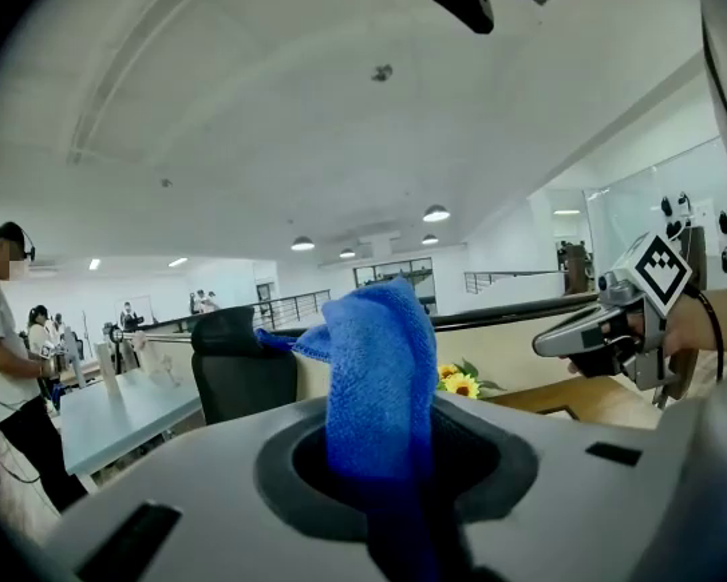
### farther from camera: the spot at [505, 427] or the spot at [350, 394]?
The spot at [350, 394]

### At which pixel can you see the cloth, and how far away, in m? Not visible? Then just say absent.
[379, 381], 0.08 meters

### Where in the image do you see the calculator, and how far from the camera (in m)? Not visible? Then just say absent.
absent

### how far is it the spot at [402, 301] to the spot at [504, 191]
About 4.40 meters

